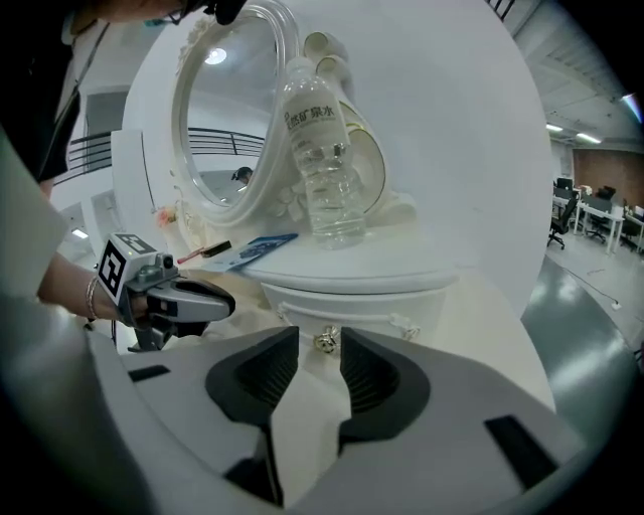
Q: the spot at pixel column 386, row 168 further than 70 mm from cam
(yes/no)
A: Yes.
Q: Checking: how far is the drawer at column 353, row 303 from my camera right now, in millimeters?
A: 106 mm from the camera.
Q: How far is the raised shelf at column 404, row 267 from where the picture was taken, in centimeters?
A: The camera is 10.0 cm from the raised shelf at column 404, row 267.
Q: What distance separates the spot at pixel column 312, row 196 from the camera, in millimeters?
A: Its depth is about 161 mm.
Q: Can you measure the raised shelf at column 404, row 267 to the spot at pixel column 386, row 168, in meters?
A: 0.145 m
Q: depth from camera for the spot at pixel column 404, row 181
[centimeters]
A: I'd say 19.8 cm.
